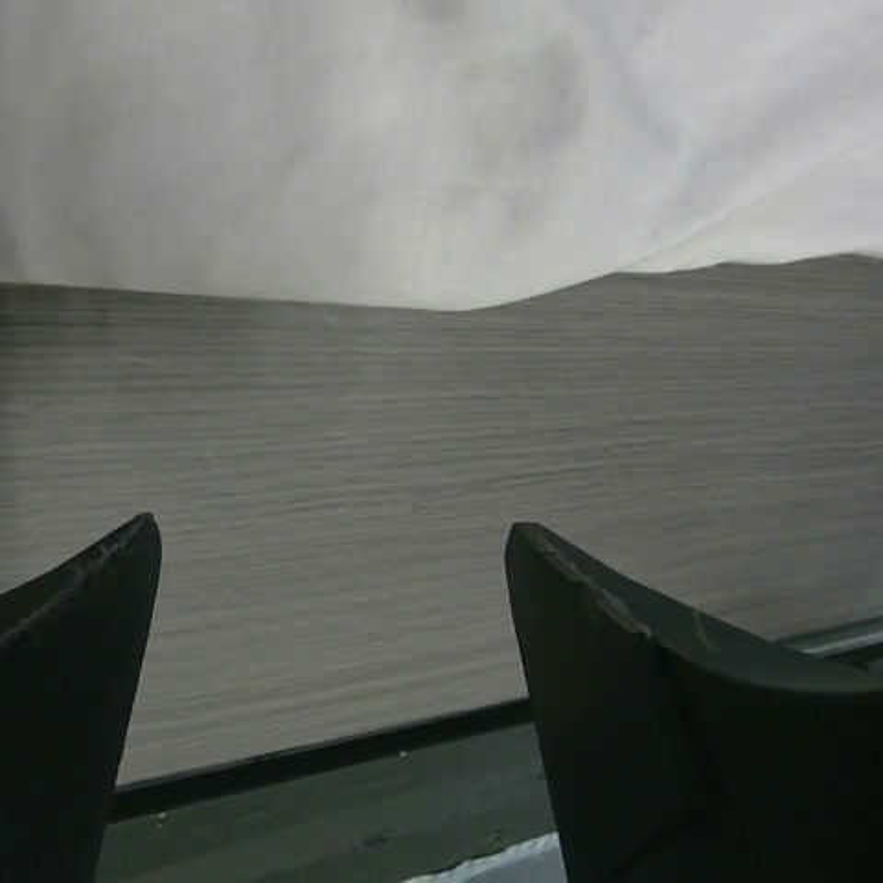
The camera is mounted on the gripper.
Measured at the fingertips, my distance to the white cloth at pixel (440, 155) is 11 centimetres.
